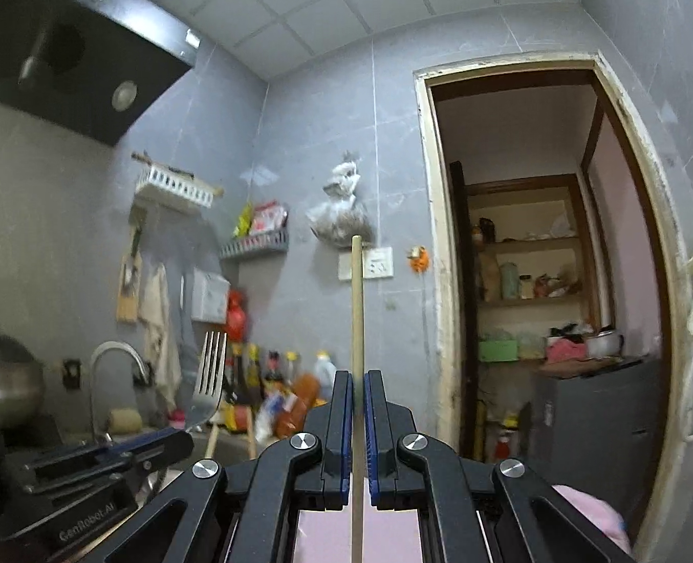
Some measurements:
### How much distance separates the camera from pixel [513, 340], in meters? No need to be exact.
1.68 m

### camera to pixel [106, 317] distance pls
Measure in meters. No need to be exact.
0.69 m

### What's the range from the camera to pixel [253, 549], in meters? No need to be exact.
0.04 m

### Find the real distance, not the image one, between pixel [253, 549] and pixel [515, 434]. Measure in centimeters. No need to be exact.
188 cm

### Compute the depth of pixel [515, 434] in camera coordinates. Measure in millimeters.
1441 mm

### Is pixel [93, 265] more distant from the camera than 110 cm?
Nope

